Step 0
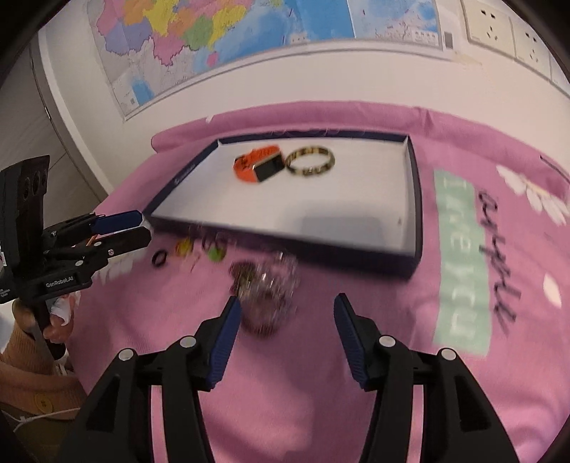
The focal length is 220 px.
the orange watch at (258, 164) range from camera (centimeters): 23.6
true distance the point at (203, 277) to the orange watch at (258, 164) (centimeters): 13.9
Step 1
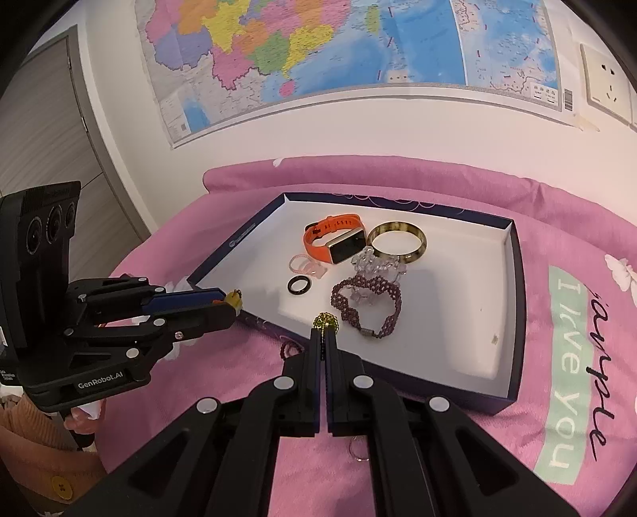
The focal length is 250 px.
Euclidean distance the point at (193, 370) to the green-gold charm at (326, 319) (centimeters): 14.3
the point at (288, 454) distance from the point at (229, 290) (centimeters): 17.3
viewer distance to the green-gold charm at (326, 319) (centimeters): 12.7
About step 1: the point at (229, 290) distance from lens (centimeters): 24.6
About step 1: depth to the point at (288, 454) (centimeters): 12.5
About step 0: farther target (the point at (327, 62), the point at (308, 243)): point at (327, 62)
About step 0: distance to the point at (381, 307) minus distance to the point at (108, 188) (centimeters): -91.2
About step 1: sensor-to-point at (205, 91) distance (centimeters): 38.3
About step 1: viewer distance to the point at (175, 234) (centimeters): 39.7
